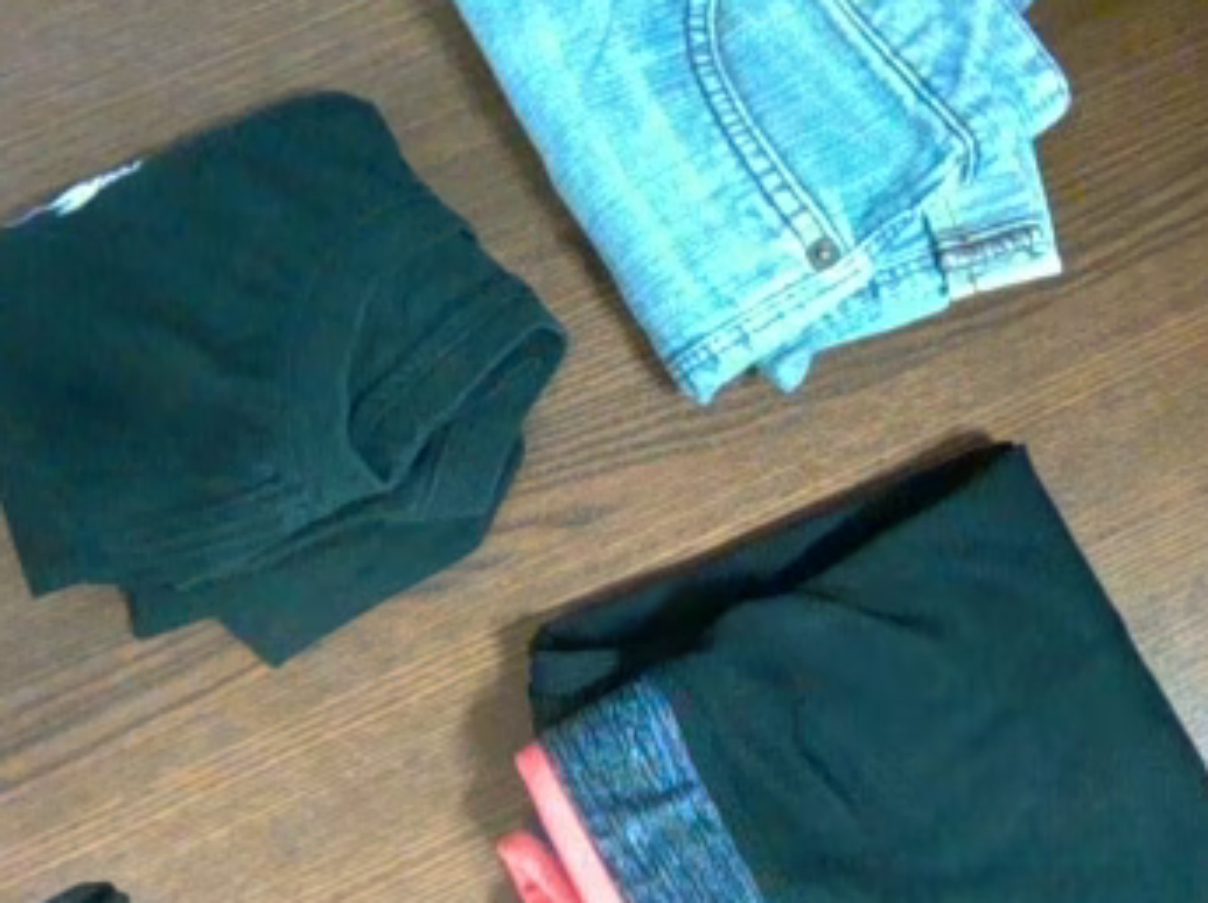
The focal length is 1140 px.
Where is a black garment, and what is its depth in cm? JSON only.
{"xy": [253, 348], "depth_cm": 33.7}
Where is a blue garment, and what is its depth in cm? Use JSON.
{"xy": [782, 78], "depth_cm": 35.1}
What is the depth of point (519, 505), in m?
0.366
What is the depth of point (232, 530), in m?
0.331
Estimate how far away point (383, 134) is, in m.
0.364
